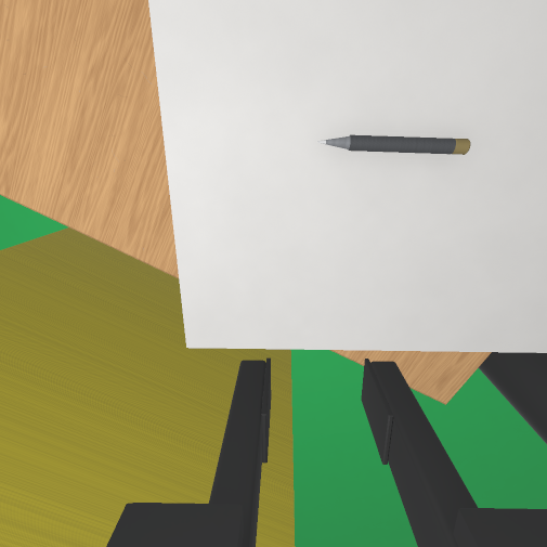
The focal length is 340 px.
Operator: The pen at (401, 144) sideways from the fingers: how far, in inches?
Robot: 2.9 inches right
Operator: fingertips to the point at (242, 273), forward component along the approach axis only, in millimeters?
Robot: Approx. 192 millimeters
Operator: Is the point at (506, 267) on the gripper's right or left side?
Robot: Right
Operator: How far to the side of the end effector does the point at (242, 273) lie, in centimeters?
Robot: 4.6 centimeters left
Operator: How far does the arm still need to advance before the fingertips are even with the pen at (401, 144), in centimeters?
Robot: Approx. 17.7 centimeters
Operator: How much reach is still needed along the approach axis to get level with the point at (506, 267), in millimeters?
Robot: Approx. 191 millimeters
